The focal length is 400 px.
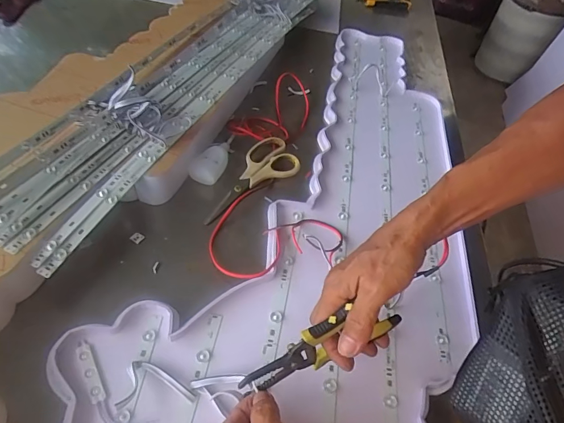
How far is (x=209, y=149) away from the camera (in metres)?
0.591

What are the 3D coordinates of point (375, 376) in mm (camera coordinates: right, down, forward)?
(97, 171, 414)

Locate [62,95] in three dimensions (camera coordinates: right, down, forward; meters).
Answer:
(-0.323, -0.170, 0.589)

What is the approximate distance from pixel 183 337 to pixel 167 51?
0.484m

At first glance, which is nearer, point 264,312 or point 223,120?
point 264,312

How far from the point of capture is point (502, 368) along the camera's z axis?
316 mm

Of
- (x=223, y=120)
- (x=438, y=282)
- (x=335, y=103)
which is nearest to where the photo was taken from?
(x=438, y=282)

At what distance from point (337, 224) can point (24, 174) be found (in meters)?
0.388

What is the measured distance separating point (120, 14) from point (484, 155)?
0.890 metres

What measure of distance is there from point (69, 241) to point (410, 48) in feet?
2.865

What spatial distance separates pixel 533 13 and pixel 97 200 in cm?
275.8

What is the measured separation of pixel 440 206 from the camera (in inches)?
13.67

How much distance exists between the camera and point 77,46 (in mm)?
878

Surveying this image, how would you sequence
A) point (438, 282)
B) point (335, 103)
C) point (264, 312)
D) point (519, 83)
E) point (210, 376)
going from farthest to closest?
point (519, 83) > point (335, 103) > point (438, 282) > point (264, 312) > point (210, 376)

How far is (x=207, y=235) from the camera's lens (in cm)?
52.8

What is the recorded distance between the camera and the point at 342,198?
580 millimetres

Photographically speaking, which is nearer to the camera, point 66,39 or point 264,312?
point 264,312

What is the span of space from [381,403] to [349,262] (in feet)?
0.513

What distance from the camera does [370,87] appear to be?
0.799 metres

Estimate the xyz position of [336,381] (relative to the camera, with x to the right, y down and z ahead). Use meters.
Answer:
(0.055, 0.172, 0.403)

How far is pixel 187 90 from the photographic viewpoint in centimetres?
63.6

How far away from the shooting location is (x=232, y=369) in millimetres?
401

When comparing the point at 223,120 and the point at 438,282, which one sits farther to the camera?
the point at 223,120
